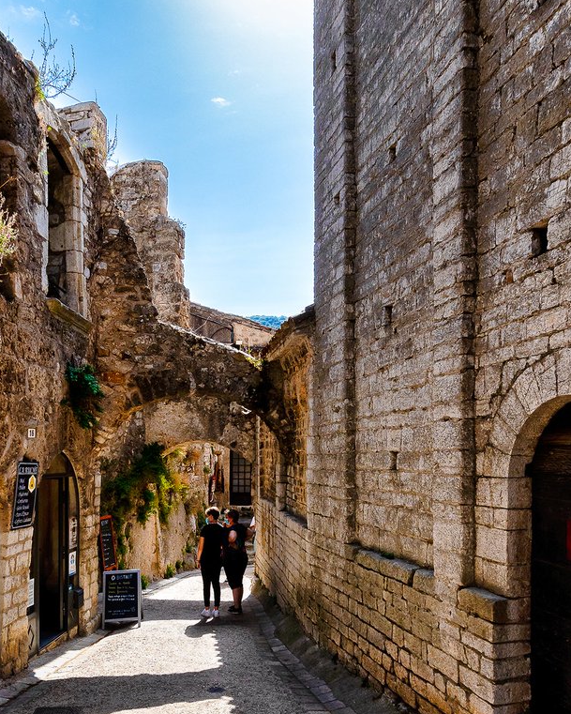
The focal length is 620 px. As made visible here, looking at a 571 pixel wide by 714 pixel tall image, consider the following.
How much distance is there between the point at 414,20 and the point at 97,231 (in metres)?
5.23

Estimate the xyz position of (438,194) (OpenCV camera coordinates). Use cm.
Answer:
(117, -125, 477)

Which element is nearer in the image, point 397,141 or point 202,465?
point 397,141

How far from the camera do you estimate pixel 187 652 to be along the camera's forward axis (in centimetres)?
746

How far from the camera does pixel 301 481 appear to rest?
31.9 feet

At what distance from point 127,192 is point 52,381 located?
1325 cm

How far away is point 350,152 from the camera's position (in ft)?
23.2

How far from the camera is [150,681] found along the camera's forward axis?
6.27 metres

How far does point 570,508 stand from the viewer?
360 cm

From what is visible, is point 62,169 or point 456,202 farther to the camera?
point 62,169

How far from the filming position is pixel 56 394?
719 cm

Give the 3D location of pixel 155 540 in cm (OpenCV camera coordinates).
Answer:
(-308, 433, 1472)

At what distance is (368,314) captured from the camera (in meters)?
6.52

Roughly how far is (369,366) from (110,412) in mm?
4048

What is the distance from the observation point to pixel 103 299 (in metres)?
8.89

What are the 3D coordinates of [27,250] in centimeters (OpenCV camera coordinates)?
(-271, -112, 649)

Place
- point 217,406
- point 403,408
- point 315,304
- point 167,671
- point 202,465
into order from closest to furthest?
1. point 403,408
2. point 167,671
3. point 315,304
4. point 217,406
5. point 202,465

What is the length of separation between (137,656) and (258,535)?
715 cm

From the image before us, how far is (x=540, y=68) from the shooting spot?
12.3ft

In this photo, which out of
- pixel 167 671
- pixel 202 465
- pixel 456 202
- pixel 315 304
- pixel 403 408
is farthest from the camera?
pixel 202 465

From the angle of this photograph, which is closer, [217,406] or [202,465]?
[217,406]

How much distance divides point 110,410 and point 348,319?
377 centimetres

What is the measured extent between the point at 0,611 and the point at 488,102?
610 cm
